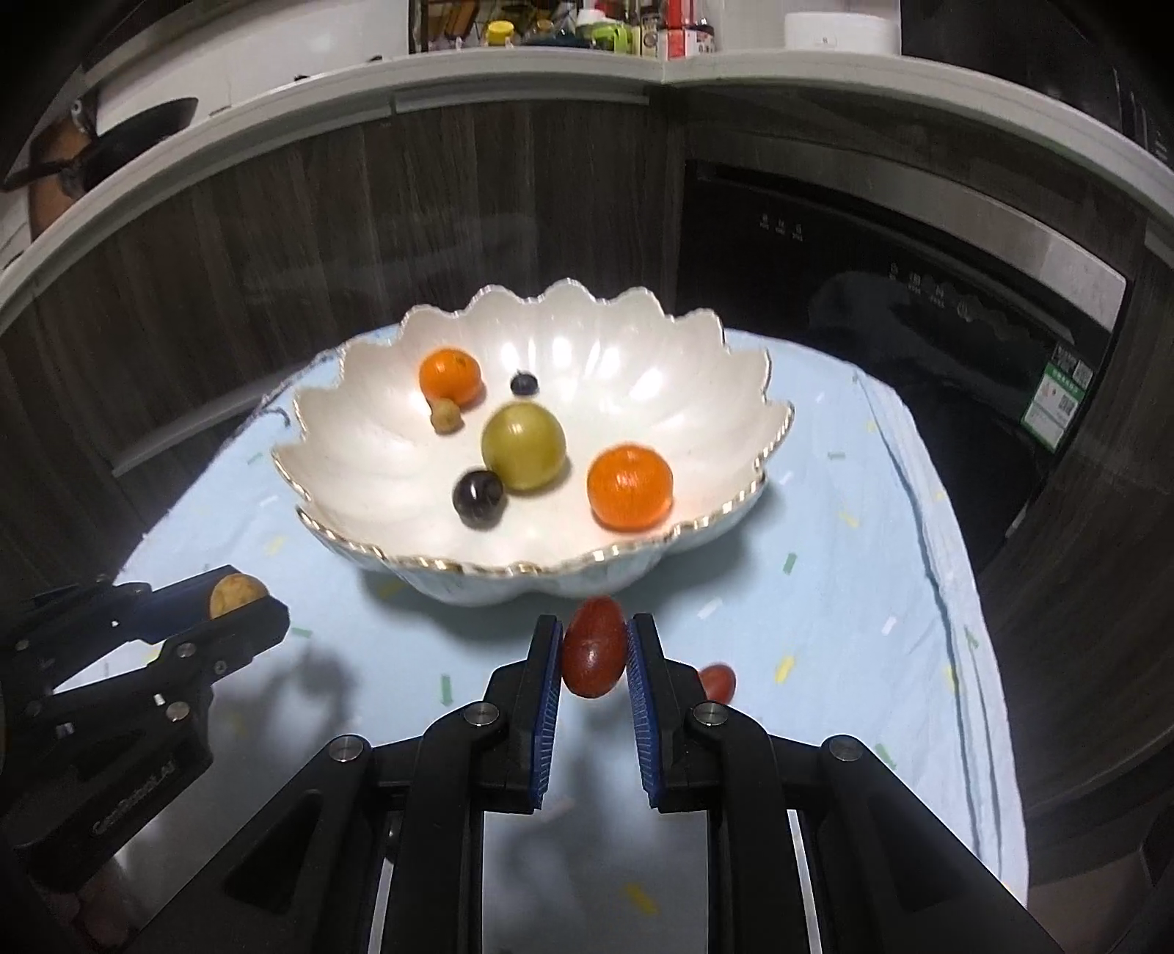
With a depth crop keeping only points closer than some threshold, which of the red tomato at x=593, y=643 or the blueberry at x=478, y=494 could be kept while the other is removed? -> the red tomato
If the camera's far clipping plane were pulled steadily inward, which of the blueberry or the red tomato at x=593, y=643 would get clipped first? -> the blueberry
